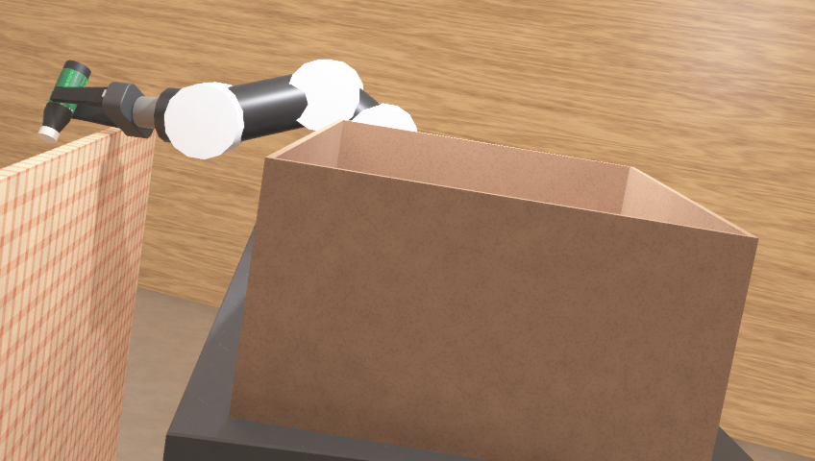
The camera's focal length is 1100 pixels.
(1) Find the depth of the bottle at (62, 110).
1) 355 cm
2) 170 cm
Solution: 2) 170 cm
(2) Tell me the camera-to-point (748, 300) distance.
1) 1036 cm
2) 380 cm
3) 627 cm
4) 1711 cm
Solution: 2) 380 cm
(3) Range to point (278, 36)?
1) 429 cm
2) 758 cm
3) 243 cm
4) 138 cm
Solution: 1) 429 cm
